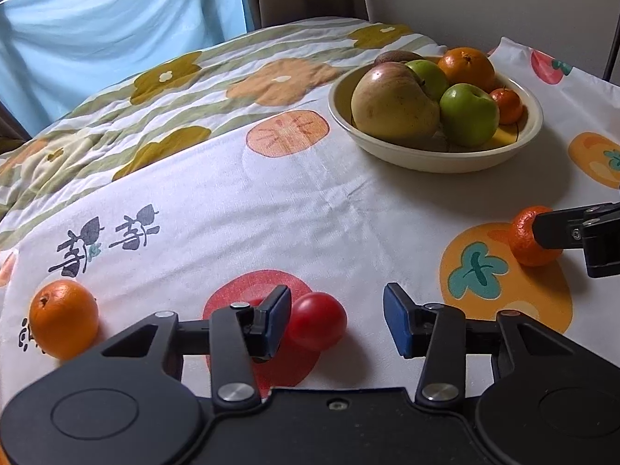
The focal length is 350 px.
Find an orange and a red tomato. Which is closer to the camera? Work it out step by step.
Orange: at (464, 64), depth ≈ 30.0 cm
Red tomato: at (316, 326), depth ≈ 16.6 cm
Compare the depths: 16.6 < 30.0
Closer to the camera: red tomato
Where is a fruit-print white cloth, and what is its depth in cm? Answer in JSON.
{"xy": [329, 215], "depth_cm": 25.0}
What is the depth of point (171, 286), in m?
0.219
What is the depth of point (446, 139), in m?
0.276
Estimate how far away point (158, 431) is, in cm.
4.6
